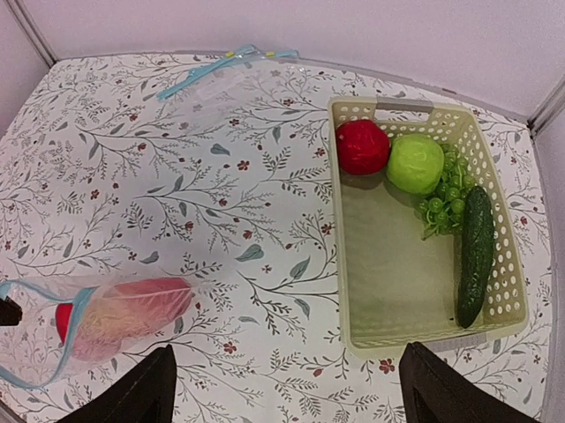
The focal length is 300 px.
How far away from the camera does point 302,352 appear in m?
0.309

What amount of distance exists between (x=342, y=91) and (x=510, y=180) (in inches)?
12.46

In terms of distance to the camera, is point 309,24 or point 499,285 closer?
point 499,285

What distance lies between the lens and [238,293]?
0.338 metres

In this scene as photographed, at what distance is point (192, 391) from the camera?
0.290 m

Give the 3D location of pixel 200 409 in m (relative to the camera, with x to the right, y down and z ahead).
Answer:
(-0.094, 0.227, 0.281)

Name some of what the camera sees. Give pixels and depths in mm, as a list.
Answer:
- pale yellow basket [389,290]: 331 mm
- bright green apple [415,163]: 325 mm
- dark green cucumber [475,256]: 289 mm
- blue strip [192,77]: 481 mm

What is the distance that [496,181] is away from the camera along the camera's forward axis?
0.299 metres

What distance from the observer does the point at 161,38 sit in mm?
520

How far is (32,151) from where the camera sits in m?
0.443

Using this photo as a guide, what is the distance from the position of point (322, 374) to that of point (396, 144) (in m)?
0.281

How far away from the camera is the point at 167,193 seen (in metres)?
0.393

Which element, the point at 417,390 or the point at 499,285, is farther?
the point at 499,285

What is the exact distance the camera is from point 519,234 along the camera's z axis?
0.354 metres

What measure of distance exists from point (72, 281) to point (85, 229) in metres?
0.078

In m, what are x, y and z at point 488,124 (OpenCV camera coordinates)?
(0.365, -0.152, 0.437)

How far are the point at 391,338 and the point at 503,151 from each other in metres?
0.372

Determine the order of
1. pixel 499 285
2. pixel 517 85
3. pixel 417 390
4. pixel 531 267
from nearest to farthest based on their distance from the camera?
pixel 417 390 → pixel 499 285 → pixel 531 267 → pixel 517 85
